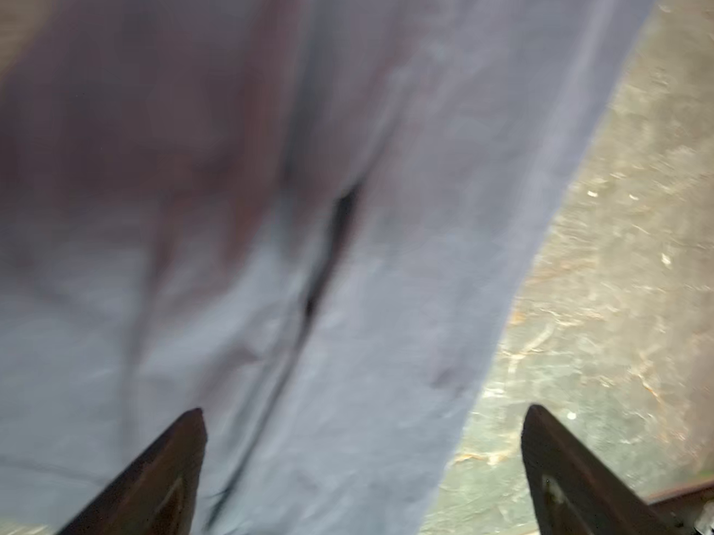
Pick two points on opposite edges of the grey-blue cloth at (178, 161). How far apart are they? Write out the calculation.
Actual span ~ 24.9 cm
Edges: (1, 82), (506, 309)
Span in pixels = sqrt((506 - 1)**2 + (309 - 82)**2) = 554 px
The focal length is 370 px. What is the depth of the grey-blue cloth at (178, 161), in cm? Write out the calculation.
Depth = focal length * actual span / span in pixels = 370 * 24.9 / 554 = 16.6 cm
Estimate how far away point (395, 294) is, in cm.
19.1
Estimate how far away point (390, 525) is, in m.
0.220
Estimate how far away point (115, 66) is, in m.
0.137
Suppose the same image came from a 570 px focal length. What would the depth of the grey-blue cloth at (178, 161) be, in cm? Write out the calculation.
Depth = focal length * actual span / span in pixels = 570 * 24.9 / 554 = 25.6 cm
